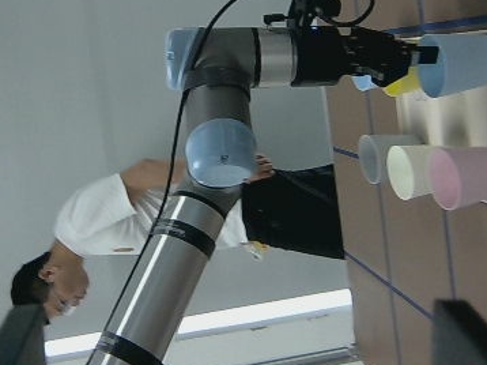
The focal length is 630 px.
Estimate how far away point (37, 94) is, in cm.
240.1
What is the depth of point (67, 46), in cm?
240.8
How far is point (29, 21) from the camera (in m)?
2.40
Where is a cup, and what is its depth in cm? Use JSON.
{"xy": [471, 61], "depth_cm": 72.9}
